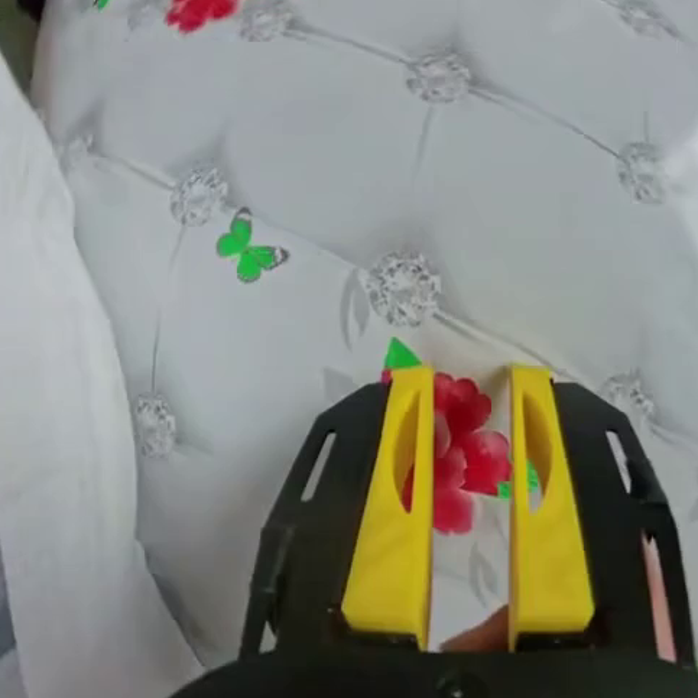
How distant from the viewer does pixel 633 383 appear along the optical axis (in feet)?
0.45

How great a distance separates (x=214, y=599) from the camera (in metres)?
0.17

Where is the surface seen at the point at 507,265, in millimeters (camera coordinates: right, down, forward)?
(61, -34, 151)

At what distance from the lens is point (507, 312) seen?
0.491 ft

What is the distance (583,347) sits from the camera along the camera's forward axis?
0.467 feet

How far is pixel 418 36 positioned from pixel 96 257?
7.49 inches

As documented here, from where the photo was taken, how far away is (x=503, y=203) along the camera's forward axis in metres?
0.15

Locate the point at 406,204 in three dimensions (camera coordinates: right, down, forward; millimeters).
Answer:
(22, -59, 161)

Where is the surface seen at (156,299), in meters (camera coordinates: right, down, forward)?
(-0.090, -0.023, 0.183)

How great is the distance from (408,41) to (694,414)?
0.22m

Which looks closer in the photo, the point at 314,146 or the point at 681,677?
the point at 681,677

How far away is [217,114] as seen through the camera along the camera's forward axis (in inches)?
7.25

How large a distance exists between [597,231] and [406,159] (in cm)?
8.5

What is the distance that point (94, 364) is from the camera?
190 millimetres

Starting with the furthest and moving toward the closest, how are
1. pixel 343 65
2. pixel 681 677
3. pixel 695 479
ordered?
1. pixel 343 65
2. pixel 695 479
3. pixel 681 677

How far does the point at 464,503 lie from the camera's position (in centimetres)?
15.1

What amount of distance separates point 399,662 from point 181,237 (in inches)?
7.32

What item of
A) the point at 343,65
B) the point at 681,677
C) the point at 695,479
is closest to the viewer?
the point at 681,677

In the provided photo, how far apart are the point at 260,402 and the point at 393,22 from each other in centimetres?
19.1

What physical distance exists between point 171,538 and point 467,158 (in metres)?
0.22

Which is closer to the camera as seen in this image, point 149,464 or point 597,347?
point 597,347

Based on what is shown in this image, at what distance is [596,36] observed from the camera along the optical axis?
0.480 ft
